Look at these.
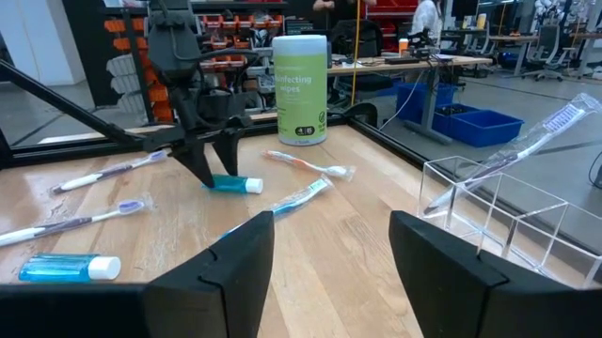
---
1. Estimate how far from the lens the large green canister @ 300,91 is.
Approximately 2 ft
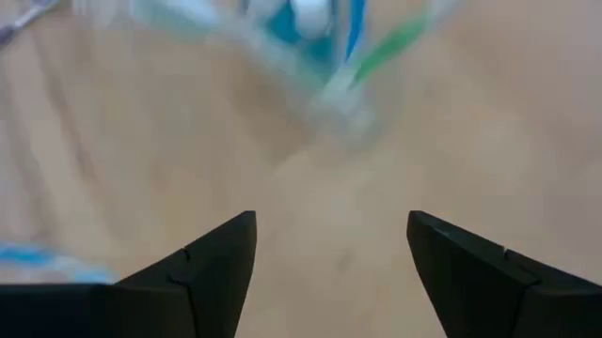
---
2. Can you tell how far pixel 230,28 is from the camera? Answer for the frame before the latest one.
Approximately 7 ft
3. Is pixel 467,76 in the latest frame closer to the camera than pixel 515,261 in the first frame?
Yes
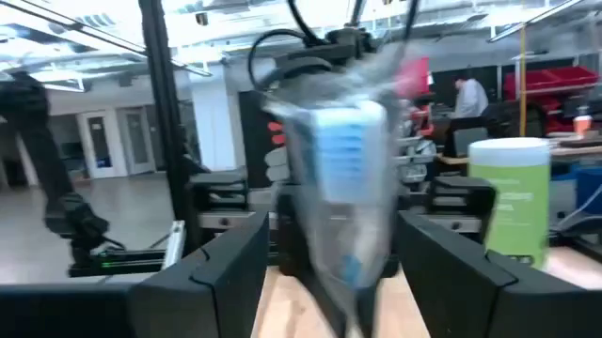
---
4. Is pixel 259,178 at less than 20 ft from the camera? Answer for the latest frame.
Yes
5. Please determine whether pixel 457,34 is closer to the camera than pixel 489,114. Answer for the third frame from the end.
No
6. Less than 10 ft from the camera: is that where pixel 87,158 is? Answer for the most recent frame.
No
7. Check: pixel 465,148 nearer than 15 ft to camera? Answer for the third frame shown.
Yes
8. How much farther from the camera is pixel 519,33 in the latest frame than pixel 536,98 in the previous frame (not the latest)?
14 ft
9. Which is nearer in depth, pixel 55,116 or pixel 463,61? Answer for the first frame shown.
Pixel 463,61
